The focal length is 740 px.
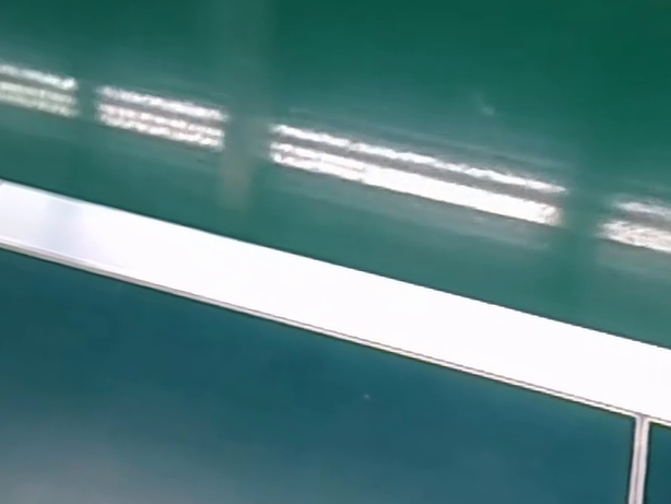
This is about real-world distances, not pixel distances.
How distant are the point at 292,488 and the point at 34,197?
22.3cm

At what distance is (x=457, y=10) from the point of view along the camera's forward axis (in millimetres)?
893

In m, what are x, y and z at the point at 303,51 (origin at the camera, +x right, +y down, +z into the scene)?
(-0.047, -0.238, 0.944)

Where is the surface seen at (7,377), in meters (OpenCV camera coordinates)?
(-0.164, 0.062, 0.340)

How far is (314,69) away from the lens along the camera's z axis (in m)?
0.959

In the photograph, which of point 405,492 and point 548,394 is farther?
point 548,394

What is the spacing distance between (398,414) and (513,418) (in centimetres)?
5.2

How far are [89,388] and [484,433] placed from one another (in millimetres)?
189

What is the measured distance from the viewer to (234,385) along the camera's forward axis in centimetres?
35.4

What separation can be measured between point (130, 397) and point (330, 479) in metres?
0.104

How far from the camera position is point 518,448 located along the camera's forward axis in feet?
1.147

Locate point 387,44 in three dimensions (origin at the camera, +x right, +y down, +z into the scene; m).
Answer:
(0.051, -0.239, 0.939)

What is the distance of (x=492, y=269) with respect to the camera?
1239mm

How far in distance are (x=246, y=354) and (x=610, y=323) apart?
1.002 meters

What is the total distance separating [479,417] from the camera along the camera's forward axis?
35.5 centimetres

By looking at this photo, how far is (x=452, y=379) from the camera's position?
1.197 ft

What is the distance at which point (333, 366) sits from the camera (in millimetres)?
364

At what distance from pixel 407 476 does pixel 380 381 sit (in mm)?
49

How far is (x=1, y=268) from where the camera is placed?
1.233 feet
